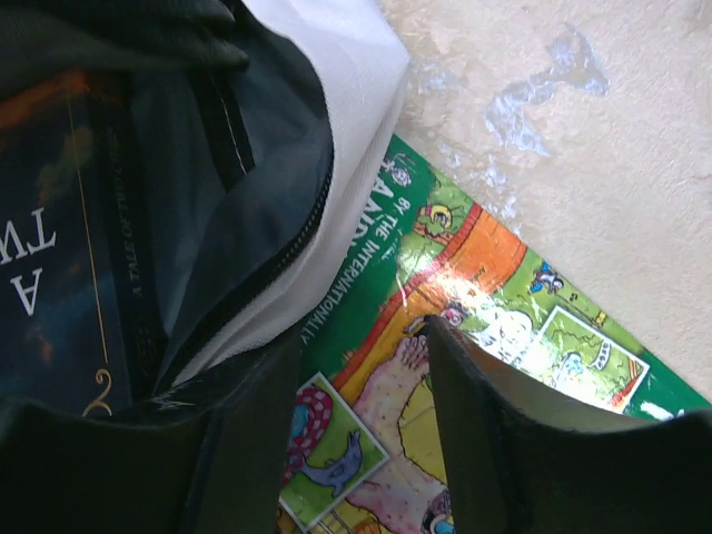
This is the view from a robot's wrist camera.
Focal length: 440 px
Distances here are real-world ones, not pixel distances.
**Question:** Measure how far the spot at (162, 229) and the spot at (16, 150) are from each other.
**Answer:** I'd say 50 mm.

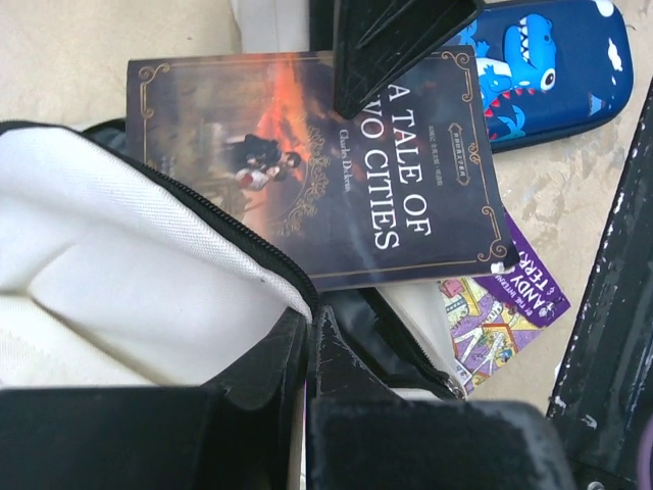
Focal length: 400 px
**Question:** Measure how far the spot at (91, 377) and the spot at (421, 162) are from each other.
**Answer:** I'd say 225 mm.

